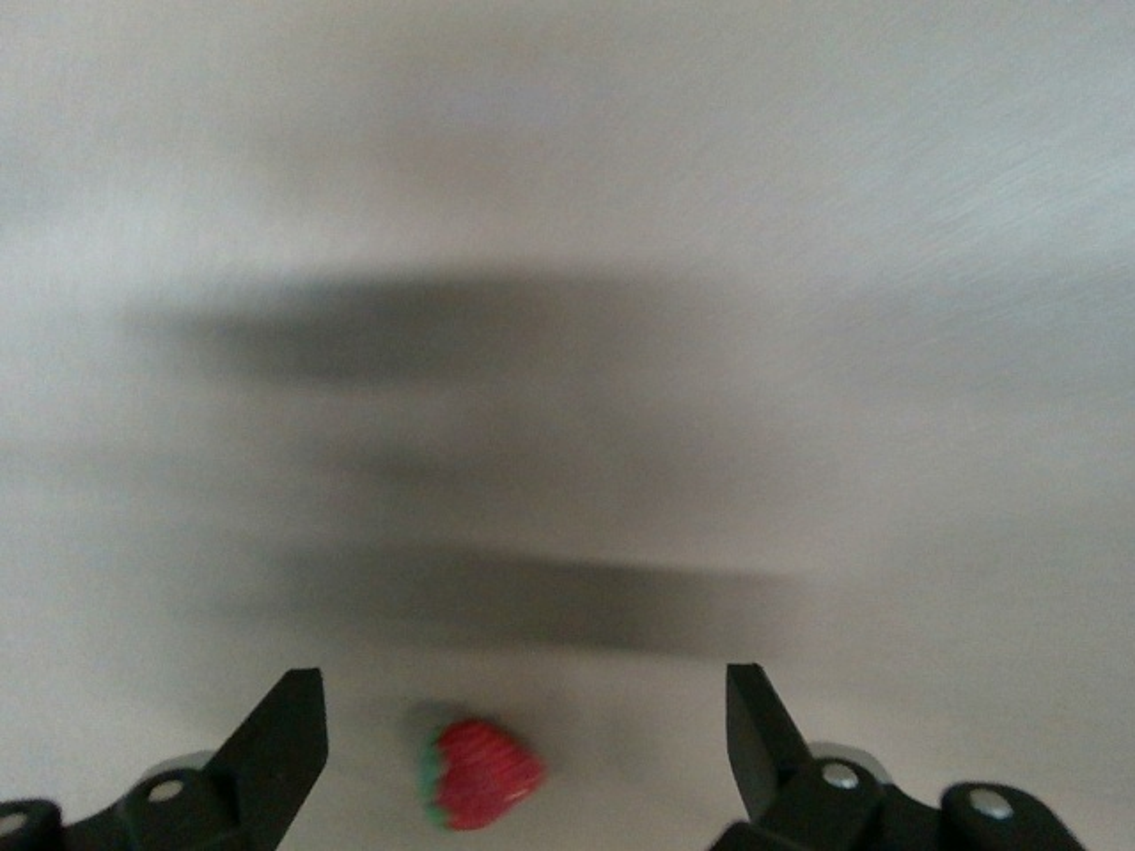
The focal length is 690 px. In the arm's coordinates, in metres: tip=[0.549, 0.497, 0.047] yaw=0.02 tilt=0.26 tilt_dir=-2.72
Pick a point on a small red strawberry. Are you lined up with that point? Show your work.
Small red strawberry: pixel (479, 772)
Going straight down, the gripper lands at: (567, 599)
Gap right in the picture: about -0.028 m
Gap up in the picture: about -0.059 m
Picture right, in the arm's axes = (cos(yaw), sin(yaw)) = (cos(0.02), sin(0.02)) = (1.000, 0.020)
Picture up, in the arm's axes = (-sin(yaw), cos(yaw)) = (-0.020, 1.000)
Move = gap right * picture right + gap up * picture up = -0.028 * (1.000, 0.020) + (-0.059) * (-0.020, 1.000) = (-0.027, -0.060) m
Target = tip + move = (0.549, 0.497) + (-0.027, -0.060) = (0.522, 0.437) m
Length of the move = sqrt((-0.027)^2 + (-0.060)^2) = 0.066 m
Lined up (within 0.02 m)? 0.066 >= 0.02, so no
